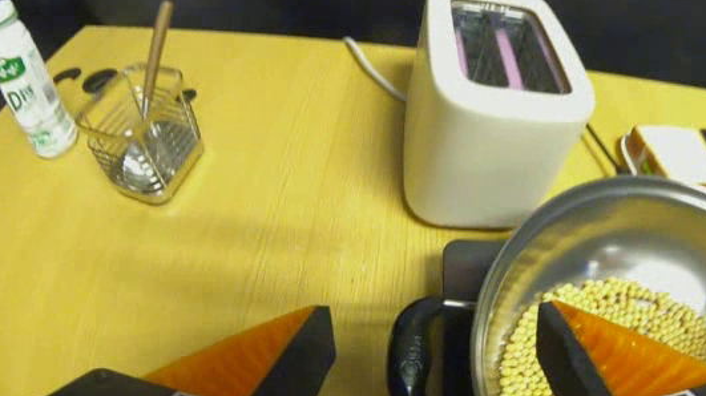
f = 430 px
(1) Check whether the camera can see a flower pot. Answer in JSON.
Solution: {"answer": false}
(2) What is the depth value of the toaster? Report lengths in centimeters. A rough figure will do. Answer in JSON.
Solution: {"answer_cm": 24}
(3) How far do you reckon point (83, 67) is from the pot near (649, 298)? Report lengths in centimeters. A rough figure will do. Answer in JSON.
Solution: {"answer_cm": 73}
